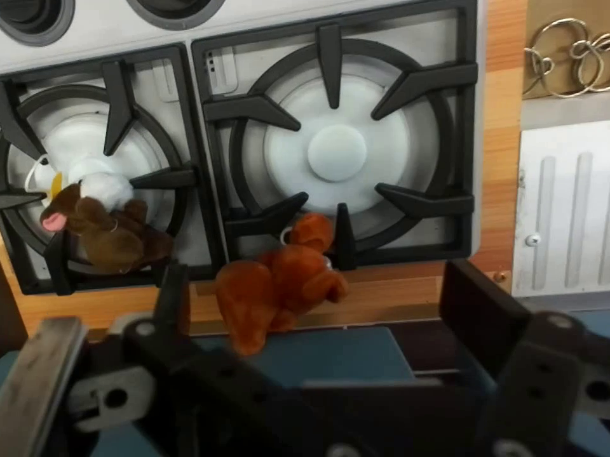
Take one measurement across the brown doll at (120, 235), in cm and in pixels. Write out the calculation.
Actual span ≈ 6.0 cm
Edges: (62, 190), (154, 261)
Span in pixels = √((154 - 62)² + (261 - 190)²) = 116 px
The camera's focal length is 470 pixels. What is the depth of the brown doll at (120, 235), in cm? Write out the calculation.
Depth = focal length × actual span / span in pixels = 470 × 6.0 / 116 = 24.3 cm
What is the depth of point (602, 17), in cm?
30.4
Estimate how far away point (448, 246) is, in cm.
26.4
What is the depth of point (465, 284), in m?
0.14
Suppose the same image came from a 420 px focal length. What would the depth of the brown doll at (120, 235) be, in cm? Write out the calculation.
Depth = focal length × actual span / span in pixels = 420 × 6.0 / 116 = 21.7 cm
